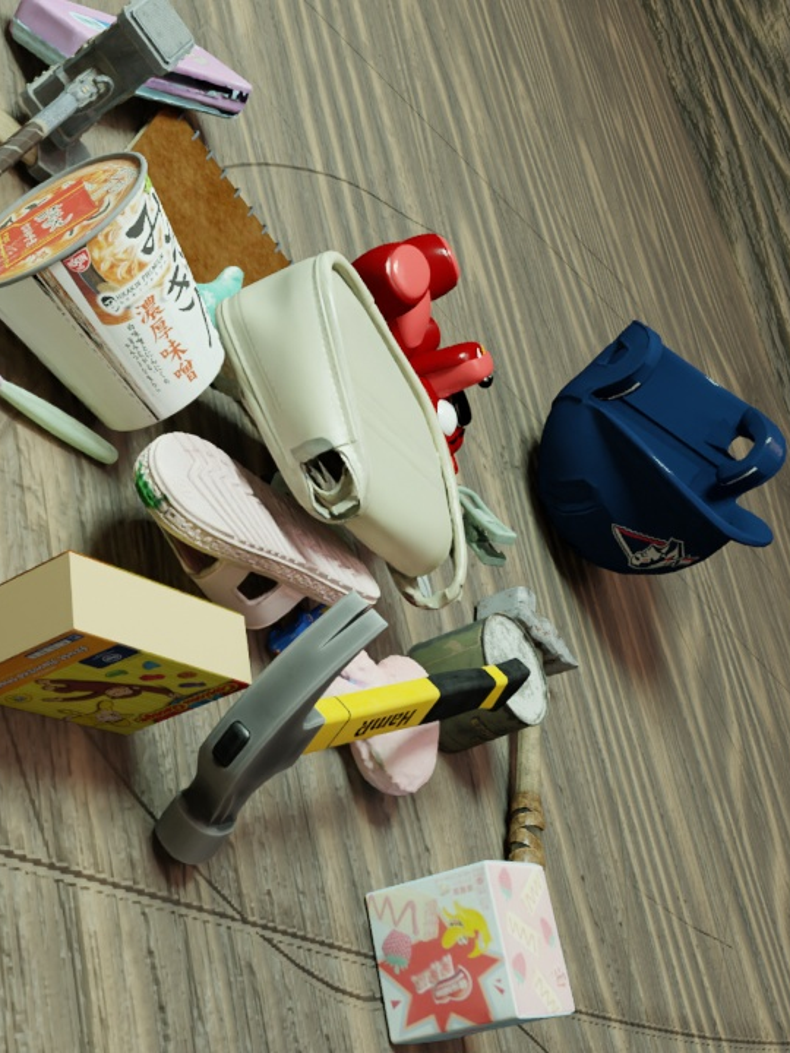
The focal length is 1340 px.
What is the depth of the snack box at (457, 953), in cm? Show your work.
Edge pixels: (378, 967), (558, 932)
Physical size: about 11.6 cm
Apparent size = sqrt((558 - 378)^2 + (967 - 932)^2) = 183 px
Depth = focal length * physical size / apparent size = 1340 * 11.6 / 183 = 84.9 cm
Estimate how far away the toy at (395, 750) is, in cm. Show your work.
Edge pixels: (393, 654), (393, 796)
Physical size: about 9.6 cm
Apparent size = 796 - 654 = 142 px
Depth = focal length * physical size / apparent size = 1340 * 9.6 / 142 = 90.6 cm
